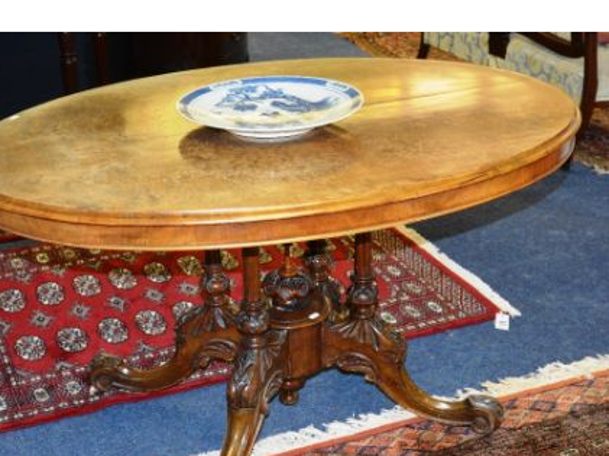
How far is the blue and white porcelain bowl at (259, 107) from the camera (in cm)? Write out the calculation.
Endpoints: (179, 112), (364, 99)
Physical size ≈ 31.5 cm
Size in pixels = √((364 - 179)² + (112 - 99)²) = 185 px
Focal length ≈ 940 px
Distance from the camera = focal length · physical size / size in pixels = 940 · 31.5 / 185 = 160.1 cm
